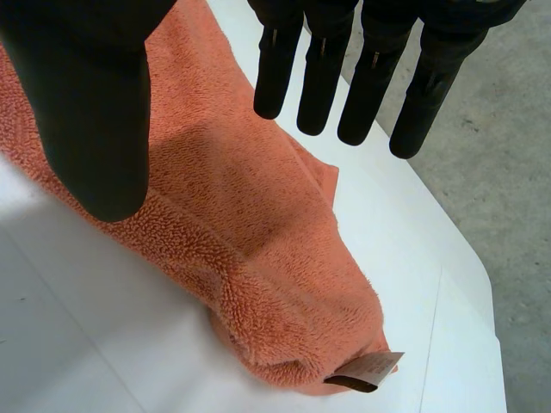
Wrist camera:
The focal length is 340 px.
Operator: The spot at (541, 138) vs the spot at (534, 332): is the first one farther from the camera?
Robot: No
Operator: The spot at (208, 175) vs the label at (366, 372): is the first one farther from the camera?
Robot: Yes
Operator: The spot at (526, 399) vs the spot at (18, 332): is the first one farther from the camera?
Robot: Yes
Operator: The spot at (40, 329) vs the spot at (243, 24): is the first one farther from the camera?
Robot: No
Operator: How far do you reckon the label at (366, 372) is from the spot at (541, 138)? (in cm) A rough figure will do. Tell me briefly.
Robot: Roughly 48 cm.
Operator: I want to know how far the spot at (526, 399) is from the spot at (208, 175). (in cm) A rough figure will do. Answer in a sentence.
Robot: They're about 77 cm apart.
